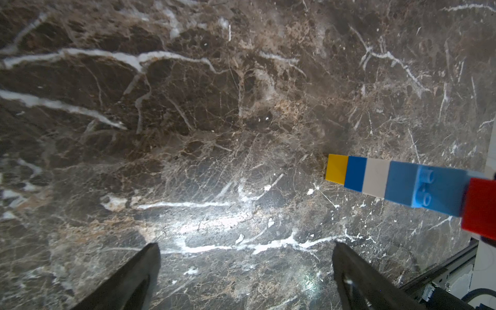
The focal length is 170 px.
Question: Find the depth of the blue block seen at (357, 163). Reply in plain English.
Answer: 174 mm or so.

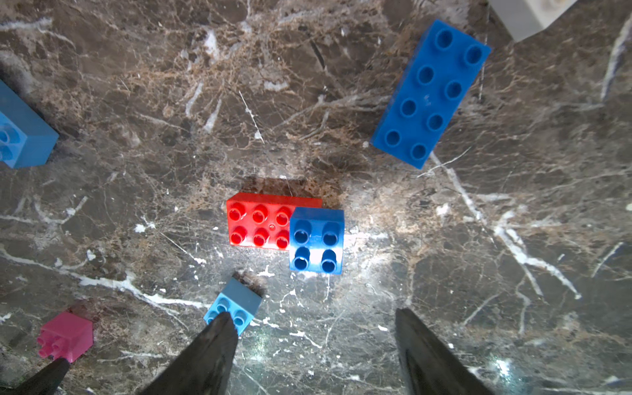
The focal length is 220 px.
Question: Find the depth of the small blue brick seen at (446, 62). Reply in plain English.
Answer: 114 mm or so.

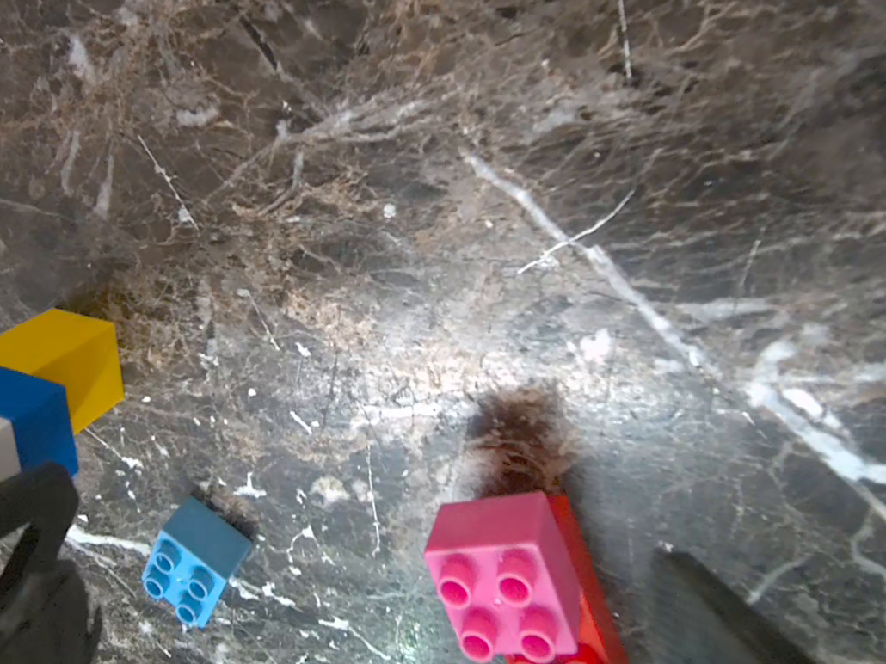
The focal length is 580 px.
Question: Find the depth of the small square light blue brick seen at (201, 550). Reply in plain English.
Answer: 223 mm or so.

